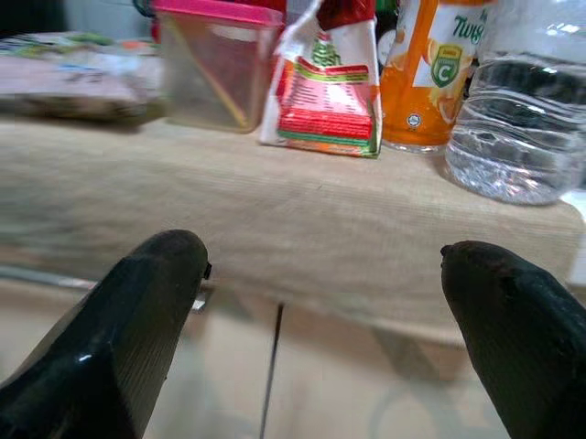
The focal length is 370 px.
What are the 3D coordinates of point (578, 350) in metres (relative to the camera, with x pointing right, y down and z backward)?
(0.044, 0.021, -0.057)

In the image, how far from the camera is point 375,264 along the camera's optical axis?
0.175 metres

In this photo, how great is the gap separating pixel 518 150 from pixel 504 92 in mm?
26

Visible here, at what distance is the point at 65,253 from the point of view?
0.670 feet

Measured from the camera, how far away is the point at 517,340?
0.069 metres

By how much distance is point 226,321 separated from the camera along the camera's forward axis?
0.248 m

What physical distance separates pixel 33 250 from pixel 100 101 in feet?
0.305

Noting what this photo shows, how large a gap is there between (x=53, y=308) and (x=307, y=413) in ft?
0.653

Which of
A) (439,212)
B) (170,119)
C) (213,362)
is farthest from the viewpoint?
(213,362)

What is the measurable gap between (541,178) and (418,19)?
0.098 metres

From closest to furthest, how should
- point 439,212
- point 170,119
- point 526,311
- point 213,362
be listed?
point 526,311 → point 439,212 → point 170,119 → point 213,362

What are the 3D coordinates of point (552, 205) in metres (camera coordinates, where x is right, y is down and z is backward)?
(0.121, -0.005, -0.170)

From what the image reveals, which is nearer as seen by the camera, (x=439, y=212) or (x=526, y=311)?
(x=526, y=311)

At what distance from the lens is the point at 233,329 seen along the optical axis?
0.825 ft

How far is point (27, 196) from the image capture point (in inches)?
7.19

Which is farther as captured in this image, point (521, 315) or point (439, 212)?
point (439, 212)

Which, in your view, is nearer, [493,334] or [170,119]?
[493,334]

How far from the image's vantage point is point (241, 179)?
0.551 feet

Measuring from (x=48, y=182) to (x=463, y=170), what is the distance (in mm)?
195

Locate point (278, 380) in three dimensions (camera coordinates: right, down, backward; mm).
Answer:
(-9, 122, -273)

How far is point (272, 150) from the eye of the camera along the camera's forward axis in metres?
0.187

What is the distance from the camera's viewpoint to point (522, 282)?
7.0 centimetres

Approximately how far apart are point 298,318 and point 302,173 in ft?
0.359
